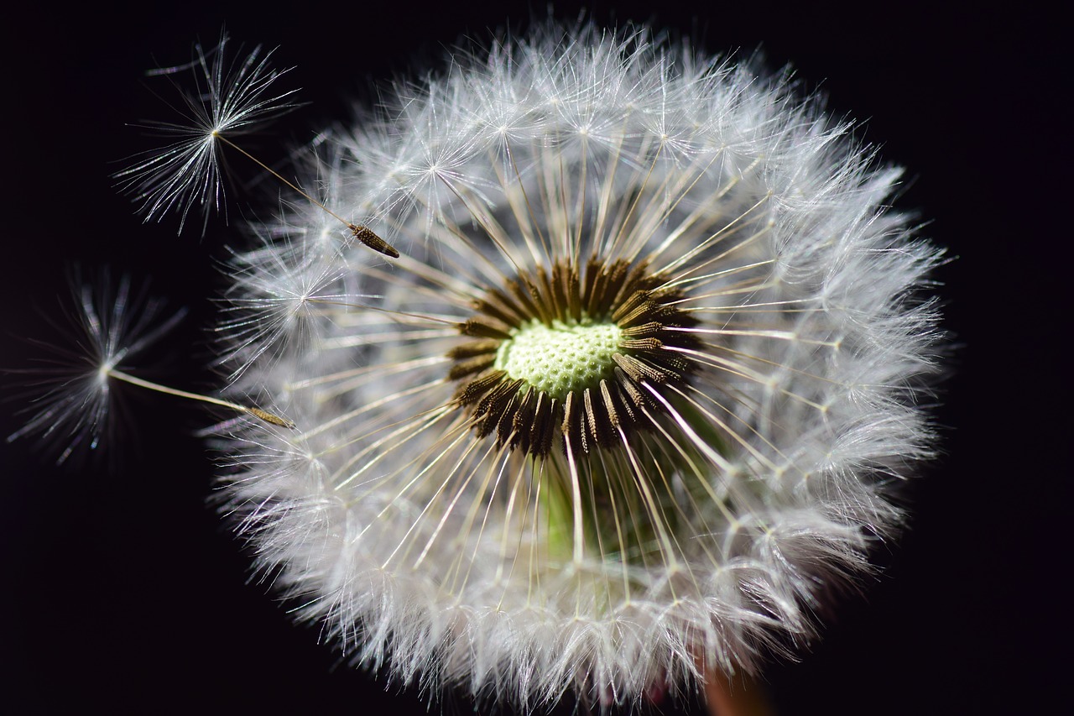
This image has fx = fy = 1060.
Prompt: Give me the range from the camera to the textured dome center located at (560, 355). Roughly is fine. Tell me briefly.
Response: I'd estimate 6 cm.

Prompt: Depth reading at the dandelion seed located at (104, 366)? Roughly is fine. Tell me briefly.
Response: It's about 7 cm away.

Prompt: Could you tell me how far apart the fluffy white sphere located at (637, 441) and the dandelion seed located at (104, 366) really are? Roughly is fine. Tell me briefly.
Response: About 3 cm.

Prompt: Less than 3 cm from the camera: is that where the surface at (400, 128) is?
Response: No.

